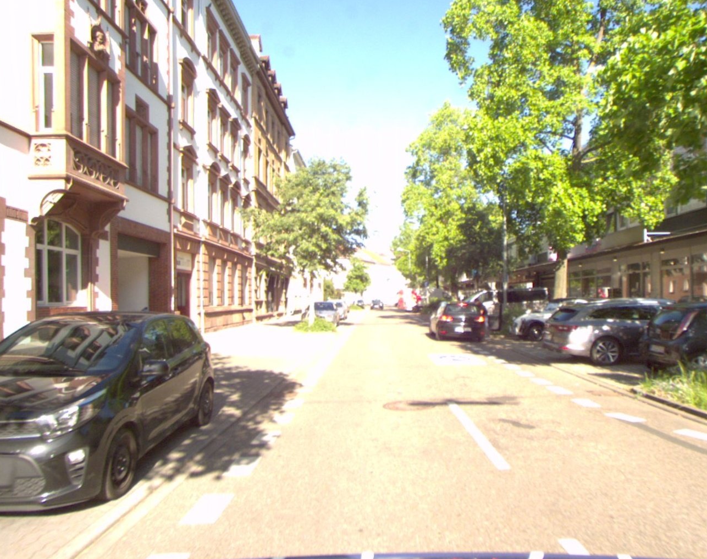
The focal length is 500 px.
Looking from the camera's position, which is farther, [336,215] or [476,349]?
[336,215]

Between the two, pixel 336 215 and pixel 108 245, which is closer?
pixel 108 245

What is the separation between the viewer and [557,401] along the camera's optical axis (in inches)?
314

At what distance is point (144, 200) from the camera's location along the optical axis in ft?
55.4

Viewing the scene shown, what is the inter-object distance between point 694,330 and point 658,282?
17.2 meters

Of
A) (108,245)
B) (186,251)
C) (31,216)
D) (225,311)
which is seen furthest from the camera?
(225,311)

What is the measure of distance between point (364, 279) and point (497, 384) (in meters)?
64.4

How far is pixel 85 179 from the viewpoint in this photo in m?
12.2

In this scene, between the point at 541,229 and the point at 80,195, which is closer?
the point at 80,195

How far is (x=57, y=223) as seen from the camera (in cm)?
1270

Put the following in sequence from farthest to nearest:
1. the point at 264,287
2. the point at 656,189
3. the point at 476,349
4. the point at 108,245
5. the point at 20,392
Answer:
the point at 264,287 > the point at 656,189 > the point at 476,349 > the point at 108,245 > the point at 20,392

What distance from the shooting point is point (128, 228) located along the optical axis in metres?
15.8

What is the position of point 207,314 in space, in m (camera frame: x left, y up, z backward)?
(6.43, -1.61, -22.35)

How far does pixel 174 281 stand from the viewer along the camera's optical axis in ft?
62.1

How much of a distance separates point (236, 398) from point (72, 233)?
7696 millimetres

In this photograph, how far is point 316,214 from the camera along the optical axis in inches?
840

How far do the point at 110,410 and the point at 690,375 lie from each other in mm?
8346

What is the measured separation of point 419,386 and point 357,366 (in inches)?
131

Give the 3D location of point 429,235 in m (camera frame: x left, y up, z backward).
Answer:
(-6.92, 3.90, -45.39)

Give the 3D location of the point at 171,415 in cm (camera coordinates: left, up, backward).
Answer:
(192, -145, -530)

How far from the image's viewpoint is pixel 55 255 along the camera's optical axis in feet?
48.8

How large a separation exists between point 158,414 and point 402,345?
12799mm

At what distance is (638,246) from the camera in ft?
70.9
